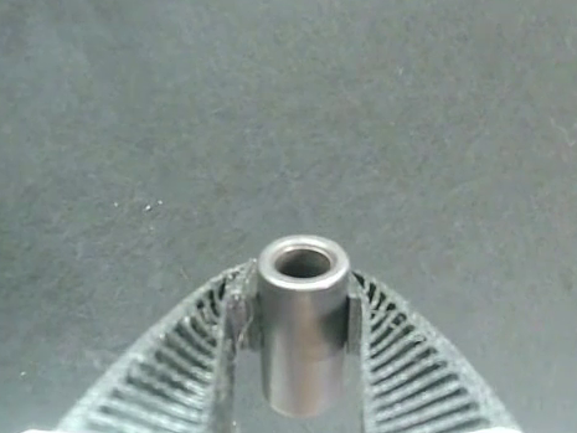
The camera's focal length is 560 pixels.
### Give me the depth of the grey metal sleeve at pixel (302, 320). Use inches.
4.8

### The spot at (501, 56) vs the spot at (372, 166), which is nearer the lens?
spot at (372, 166)

### how far the grey metal sleeve at pixel (302, 320) from the spot at (501, 56)
Use inches.
9.4

### Can you tell how far the spot at (421, 252) is from the camera? Use inches.
10.3

